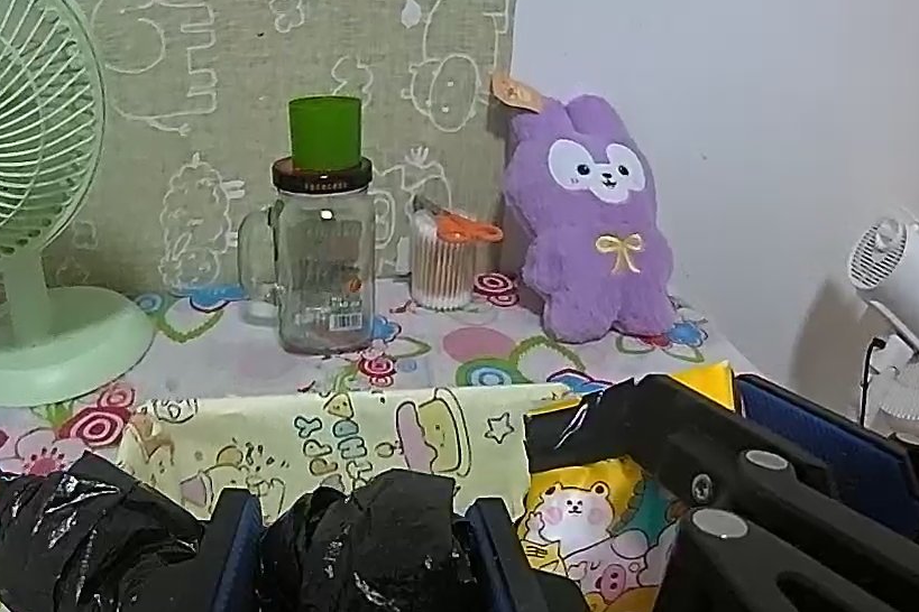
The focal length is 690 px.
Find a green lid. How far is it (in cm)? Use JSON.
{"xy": [327, 122], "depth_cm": 45.6}
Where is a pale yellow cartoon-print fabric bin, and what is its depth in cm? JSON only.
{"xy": [283, 446], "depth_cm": 29.8}
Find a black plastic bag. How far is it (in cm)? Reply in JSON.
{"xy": [77, 541], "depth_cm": 10.7}
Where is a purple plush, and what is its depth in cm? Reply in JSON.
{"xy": [576, 173], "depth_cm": 53.6}
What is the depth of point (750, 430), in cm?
10.1
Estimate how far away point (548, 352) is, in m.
0.522
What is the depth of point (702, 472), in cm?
10.0
